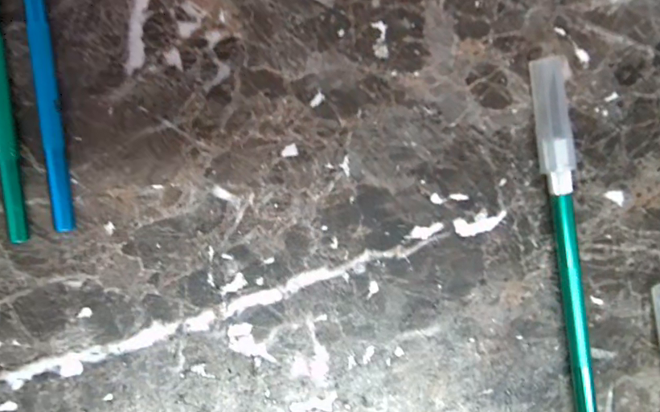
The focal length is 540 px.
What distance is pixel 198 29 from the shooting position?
19.1 centimetres

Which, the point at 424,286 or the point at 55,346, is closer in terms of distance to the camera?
the point at 55,346

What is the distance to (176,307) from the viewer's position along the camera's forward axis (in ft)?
0.65

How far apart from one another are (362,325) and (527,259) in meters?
0.07

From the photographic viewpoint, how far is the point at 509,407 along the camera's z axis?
23.2 cm

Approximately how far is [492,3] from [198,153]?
122 millimetres

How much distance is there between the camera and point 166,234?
0.20 meters

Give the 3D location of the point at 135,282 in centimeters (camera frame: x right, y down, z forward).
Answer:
(-7.3, 2.7, 19.5)

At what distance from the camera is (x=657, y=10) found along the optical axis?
22.7 centimetres

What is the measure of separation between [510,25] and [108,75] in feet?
0.49

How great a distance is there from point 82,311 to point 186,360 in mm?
43

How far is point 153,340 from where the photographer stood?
0.20 metres

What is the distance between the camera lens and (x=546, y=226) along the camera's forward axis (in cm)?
22.7

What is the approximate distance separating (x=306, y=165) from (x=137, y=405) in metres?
0.11

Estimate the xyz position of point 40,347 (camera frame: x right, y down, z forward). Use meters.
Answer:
(-0.108, 0.049, 0.190)

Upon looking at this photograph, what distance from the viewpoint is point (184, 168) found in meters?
0.20

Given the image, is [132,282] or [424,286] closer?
[132,282]

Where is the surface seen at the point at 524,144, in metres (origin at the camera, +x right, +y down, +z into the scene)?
(0.074, -0.022, 0.221)

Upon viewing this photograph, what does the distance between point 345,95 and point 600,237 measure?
0.12m

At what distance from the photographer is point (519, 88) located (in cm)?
21.8
